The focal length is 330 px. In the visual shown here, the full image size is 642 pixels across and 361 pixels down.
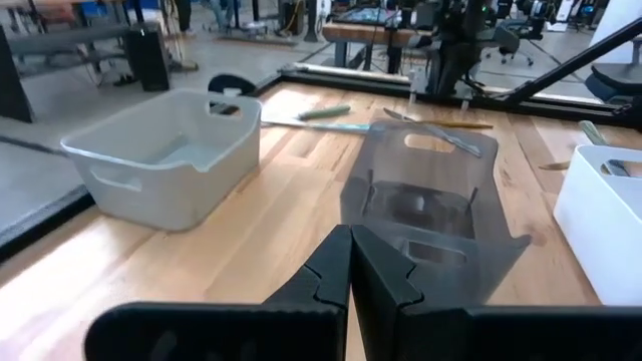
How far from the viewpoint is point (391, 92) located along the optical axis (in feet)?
2.33

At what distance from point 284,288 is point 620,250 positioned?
305 millimetres

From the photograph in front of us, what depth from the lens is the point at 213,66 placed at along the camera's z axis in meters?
3.70

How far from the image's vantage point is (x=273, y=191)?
1.312ft

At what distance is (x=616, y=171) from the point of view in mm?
368

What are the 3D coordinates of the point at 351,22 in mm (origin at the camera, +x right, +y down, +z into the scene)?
(148, -832, 1675)

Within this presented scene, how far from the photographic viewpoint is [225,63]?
383.3 centimetres

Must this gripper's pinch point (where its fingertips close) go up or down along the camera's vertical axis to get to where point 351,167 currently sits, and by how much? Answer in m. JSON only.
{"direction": "up", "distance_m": 0.040}

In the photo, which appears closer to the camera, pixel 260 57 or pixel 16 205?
pixel 16 205

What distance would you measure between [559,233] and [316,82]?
1.857 feet

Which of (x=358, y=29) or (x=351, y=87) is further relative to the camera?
(x=358, y=29)

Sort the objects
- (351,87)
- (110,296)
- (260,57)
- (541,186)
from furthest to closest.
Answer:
1. (260,57)
2. (351,87)
3. (541,186)
4. (110,296)

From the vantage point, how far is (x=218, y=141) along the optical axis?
1.541ft

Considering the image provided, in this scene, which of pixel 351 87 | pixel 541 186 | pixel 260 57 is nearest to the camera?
pixel 541 186

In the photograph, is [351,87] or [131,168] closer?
[131,168]

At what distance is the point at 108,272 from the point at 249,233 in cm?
12.7

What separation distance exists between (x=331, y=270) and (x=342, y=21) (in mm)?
1848

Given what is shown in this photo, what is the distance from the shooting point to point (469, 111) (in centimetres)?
65.0

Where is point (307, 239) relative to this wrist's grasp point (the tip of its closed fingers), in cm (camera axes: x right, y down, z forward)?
(-2.6, 3.8, 22.2)

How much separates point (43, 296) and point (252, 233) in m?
0.18

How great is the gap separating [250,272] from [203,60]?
414.8 cm

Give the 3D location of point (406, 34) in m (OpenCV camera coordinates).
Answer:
(0.390, -0.694, 1.508)

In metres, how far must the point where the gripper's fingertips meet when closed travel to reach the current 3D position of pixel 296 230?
0.24

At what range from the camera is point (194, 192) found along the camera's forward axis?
0.32 metres

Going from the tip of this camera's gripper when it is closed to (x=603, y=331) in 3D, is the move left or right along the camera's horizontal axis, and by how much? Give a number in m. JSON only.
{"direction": "right", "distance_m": 0.021}

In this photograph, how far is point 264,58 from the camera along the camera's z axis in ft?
13.38

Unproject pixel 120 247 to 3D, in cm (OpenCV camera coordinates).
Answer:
(-19.5, 6.2, 31.0)
